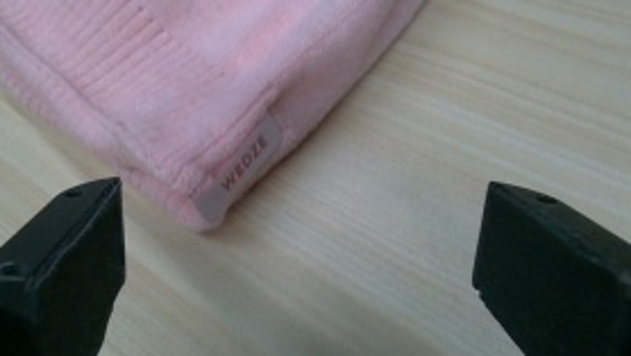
Checking: how far is the point at (466,85) from the small label at (239,171), in cm?
=> 8.4 cm.
Checking: how far is the point at (26,311) from the point at (368,128), in cm?
=> 12.7 cm.
Checking: how far is the point at (591,268) from the point at (212,329), in cm?
=> 9.9 cm.
Checking: how far is the point at (271,218) from the point at (71,75), in cm?
=> 9.2 cm.
Compute the depth of the point at (466,85) in camera coordinates. [cm]
=> 17.6 cm.
Could you estimate how far the point at (71,75) is from the camera, in cm?
=> 17.1 cm.
At what distance from the camera does the small label at (239,171) appear, in cm?
=> 14.9 cm.
